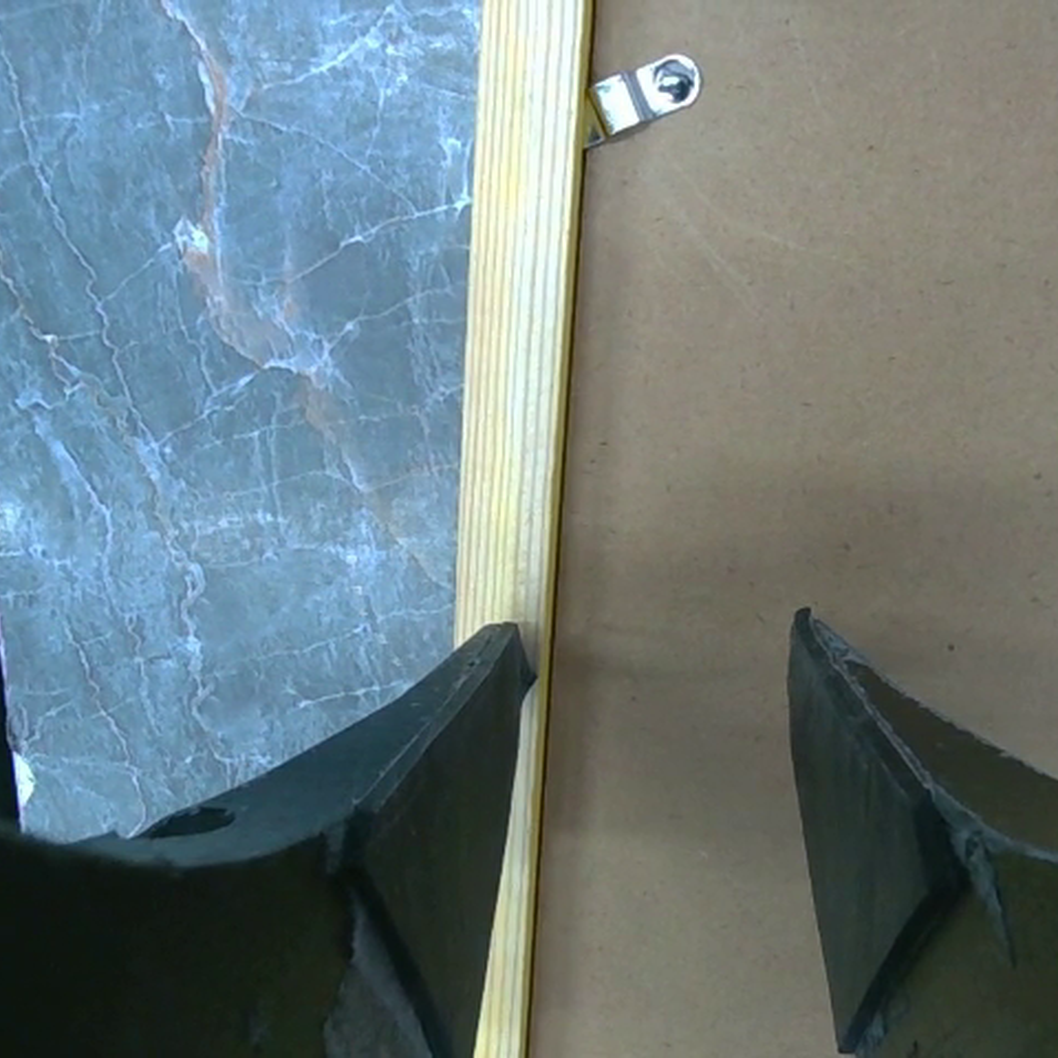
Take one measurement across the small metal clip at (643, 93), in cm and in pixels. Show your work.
True size ~ 1.8 cm
Edge pixels: (589, 117), (696, 71)
Apparent size = sqrt((696 - 589)**2 + (117 - 71)**2) = 116 px
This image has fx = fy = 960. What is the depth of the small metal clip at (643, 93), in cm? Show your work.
Distance = focal length * true size / apparent size = 960 * 1.8 / 116 = 14.9 cm
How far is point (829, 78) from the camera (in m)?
0.145
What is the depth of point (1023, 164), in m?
0.146
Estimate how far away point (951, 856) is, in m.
0.066
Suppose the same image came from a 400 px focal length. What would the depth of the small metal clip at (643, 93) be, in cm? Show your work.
Distance = focal length * true size / apparent size = 400 * 1.8 / 116 = 6.2 cm
